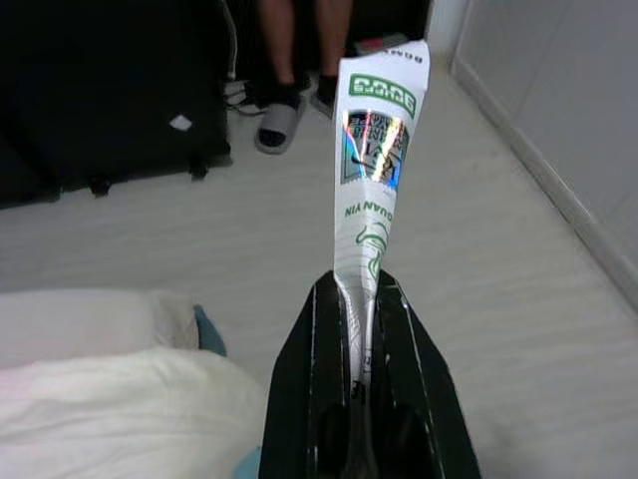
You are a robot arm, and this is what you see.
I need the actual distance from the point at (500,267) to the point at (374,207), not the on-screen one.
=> approximately 92.6 cm
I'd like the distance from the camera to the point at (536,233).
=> approximately 98.5 cm
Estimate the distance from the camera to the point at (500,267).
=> approximately 93.7 cm
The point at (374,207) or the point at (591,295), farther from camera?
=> the point at (591,295)
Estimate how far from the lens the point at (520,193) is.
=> approximately 106.2 cm
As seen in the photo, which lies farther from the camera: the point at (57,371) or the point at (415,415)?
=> the point at (57,371)
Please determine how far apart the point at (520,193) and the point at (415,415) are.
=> approximately 112.2 cm
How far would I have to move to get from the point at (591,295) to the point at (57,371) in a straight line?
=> approximately 96.5 cm
